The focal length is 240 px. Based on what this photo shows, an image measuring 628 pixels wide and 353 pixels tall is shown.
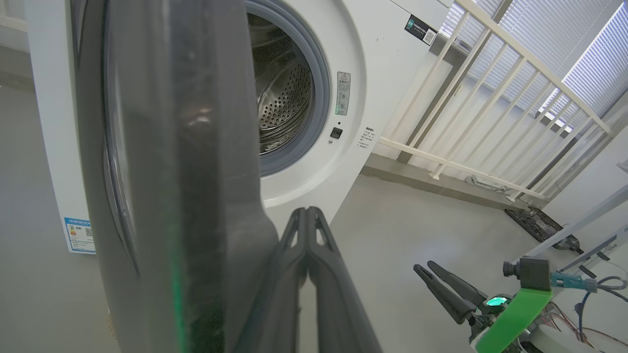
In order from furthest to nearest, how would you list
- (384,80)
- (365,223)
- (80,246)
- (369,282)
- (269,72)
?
(365,223), (369,282), (269,72), (80,246), (384,80)

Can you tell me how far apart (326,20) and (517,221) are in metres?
2.417

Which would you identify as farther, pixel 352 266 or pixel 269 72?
pixel 352 266

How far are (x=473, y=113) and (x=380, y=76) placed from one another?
4.614 ft

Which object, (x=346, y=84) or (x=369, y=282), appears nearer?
(x=346, y=84)

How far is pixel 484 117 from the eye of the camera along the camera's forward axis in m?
1.499

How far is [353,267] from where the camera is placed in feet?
2.746

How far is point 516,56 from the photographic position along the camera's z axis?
1278 mm

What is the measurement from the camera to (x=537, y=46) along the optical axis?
4.047 ft

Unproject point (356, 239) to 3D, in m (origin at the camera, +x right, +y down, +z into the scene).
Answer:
(0.177, 0.272, 0.970)

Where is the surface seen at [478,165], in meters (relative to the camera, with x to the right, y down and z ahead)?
(1.239, -0.051, 1.789)

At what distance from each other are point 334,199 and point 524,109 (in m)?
1.663

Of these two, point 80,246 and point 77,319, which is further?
point 80,246

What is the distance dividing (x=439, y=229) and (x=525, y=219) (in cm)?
132.4

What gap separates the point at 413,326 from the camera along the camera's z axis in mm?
730

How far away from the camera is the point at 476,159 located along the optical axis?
1.750 meters

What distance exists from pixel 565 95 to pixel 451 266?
1378mm

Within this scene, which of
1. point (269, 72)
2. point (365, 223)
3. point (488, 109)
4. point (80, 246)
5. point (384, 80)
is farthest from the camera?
point (488, 109)

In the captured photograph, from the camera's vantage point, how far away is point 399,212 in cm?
129.7

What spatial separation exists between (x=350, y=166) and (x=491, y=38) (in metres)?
1.232

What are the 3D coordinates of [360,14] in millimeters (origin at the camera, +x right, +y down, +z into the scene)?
(74, -242, 365)

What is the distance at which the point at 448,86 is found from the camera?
4.459 ft

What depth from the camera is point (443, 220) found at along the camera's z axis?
1.427 metres
